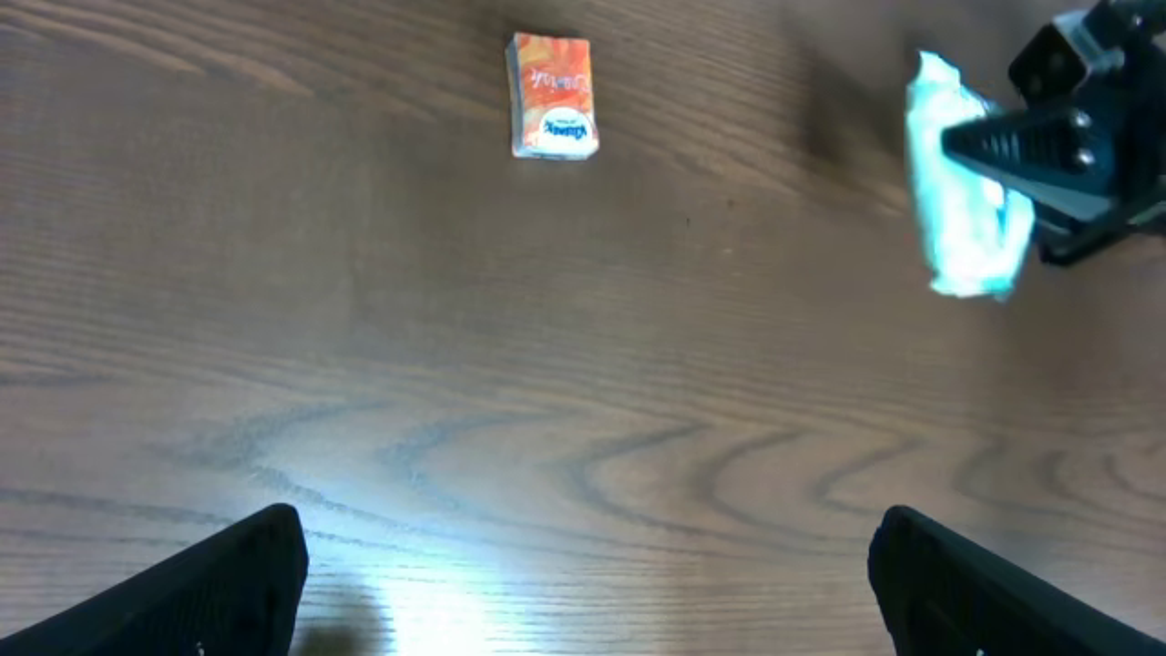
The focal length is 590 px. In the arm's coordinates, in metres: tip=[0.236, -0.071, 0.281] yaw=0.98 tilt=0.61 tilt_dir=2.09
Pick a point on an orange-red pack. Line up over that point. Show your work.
Orange-red pack: at (549, 62)
Where the gripper would land: (445, 417)
Offset right in the picture ~ 0.055 m
Offset up in the picture ~ 0.226 m
Picture right, in the arm's axes = (cos(yaw), sin(yaw)) = (cos(0.98), sin(0.98)) = (0.557, 0.830)
Picture up, in the arm's axes = (-sin(yaw), cos(yaw)) = (-0.830, 0.557)
Move = offset right * picture right + offset up * picture up = 0.055 * (0.557, 0.830) + 0.226 * (-0.830, 0.557) = (-0.157, 0.172) m
Goal = tip + move = (0.236, -0.071) + (-0.157, 0.172) = (0.079, 0.101) m
Distance to move = sqrt((-0.157)**2 + 0.172**2) = 0.233 m
Already lined up (within 0.02 m)? 0.233 >= 0.02, so no
